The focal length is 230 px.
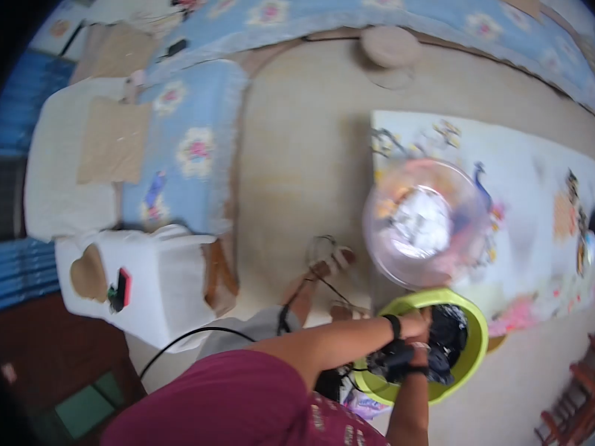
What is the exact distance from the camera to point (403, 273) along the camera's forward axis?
1.854 ft

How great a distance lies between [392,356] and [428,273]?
0.315 m

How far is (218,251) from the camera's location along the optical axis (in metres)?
1.046

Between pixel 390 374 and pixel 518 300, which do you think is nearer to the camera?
pixel 390 374

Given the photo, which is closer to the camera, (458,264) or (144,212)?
(458,264)

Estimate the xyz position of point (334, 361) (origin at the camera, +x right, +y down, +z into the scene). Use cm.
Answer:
(4.6, 18.6, 26.4)

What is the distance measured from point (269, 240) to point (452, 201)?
87.9cm

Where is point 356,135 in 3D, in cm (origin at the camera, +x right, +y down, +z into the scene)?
(27.2, -41.7, 100.3)

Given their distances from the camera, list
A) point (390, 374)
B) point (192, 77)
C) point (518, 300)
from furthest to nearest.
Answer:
1. point (192, 77)
2. point (518, 300)
3. point (390, 374)

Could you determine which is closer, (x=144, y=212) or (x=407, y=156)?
(x=407, y=156)

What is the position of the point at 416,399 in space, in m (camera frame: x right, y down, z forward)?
(0.235, 0.366, 0.318)

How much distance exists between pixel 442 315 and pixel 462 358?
7.04 inches

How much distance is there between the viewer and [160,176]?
853 millimetres

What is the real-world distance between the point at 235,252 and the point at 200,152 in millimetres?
598

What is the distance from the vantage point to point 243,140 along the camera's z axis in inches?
45.45

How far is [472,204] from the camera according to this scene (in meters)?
0.569

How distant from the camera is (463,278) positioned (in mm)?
581

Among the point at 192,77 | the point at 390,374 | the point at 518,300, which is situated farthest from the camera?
the point at 192,77

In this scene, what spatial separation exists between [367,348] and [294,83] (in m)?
1.198

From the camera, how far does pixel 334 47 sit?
99.2cm

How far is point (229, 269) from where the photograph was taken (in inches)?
45.33

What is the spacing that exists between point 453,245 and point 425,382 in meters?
0.428

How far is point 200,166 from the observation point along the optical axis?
83.0 centimetres
